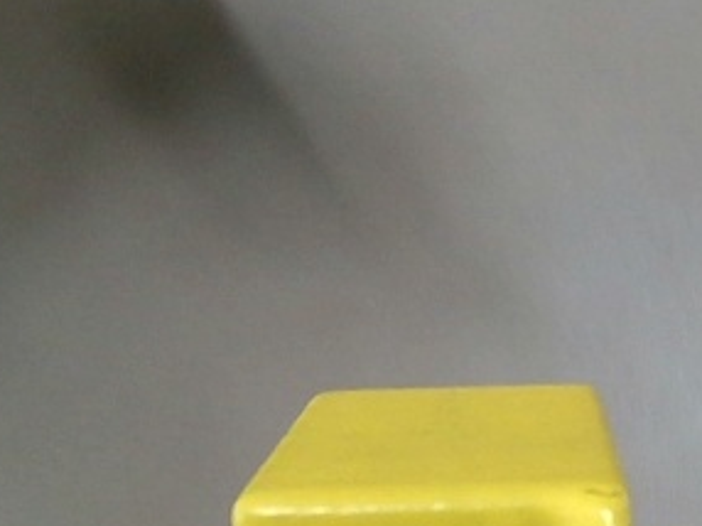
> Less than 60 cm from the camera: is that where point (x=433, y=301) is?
yes
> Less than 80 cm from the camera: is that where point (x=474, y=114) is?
yes
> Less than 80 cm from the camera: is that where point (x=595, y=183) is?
yes
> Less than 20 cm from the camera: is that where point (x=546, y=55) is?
no
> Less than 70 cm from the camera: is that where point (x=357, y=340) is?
yes
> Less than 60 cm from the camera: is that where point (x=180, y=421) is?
yes
